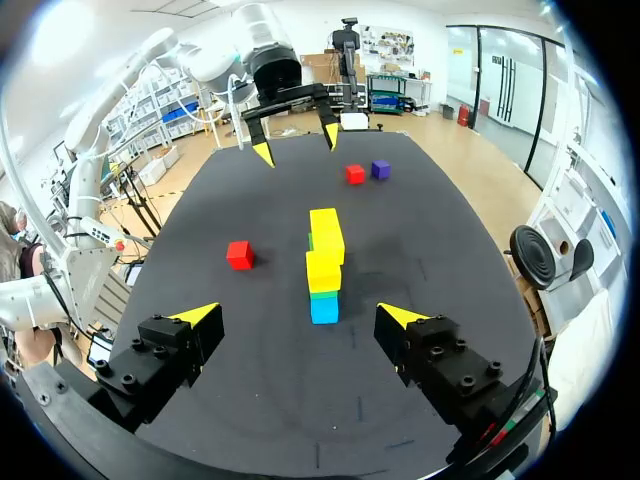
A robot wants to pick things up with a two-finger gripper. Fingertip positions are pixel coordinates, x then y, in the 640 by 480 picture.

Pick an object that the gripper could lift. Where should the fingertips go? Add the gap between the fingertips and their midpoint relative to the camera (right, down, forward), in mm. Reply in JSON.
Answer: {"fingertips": [[230, 274], [257, 245]], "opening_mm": 64, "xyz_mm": [-94, 40, 307]}

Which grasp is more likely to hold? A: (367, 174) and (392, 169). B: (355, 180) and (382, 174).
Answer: A

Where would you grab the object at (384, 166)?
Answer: [[367, 172], [393, 173]]

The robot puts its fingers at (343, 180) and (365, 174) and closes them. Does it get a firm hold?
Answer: Yes

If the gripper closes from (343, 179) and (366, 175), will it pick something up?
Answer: Yes

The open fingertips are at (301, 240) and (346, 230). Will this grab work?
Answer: Yes

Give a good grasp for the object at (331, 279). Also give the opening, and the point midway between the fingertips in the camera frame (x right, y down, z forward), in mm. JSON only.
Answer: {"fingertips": [[302, 261], [352, 260]], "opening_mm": 55, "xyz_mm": [23, 30, 229]}

